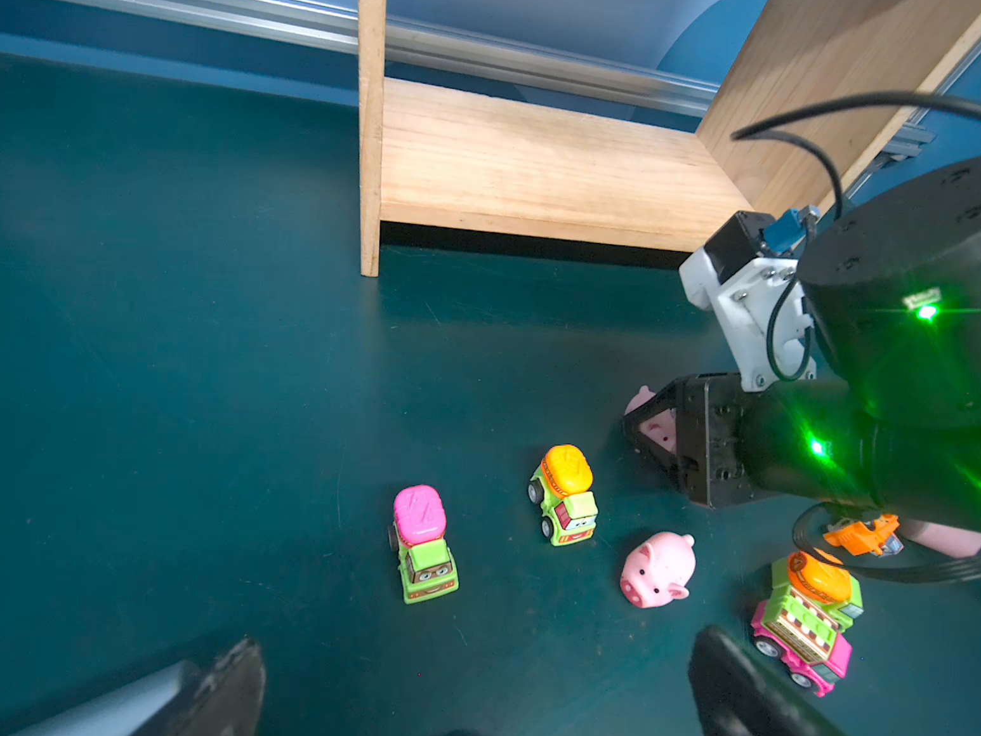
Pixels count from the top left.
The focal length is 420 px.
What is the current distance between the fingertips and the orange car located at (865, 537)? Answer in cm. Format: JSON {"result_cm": 34}
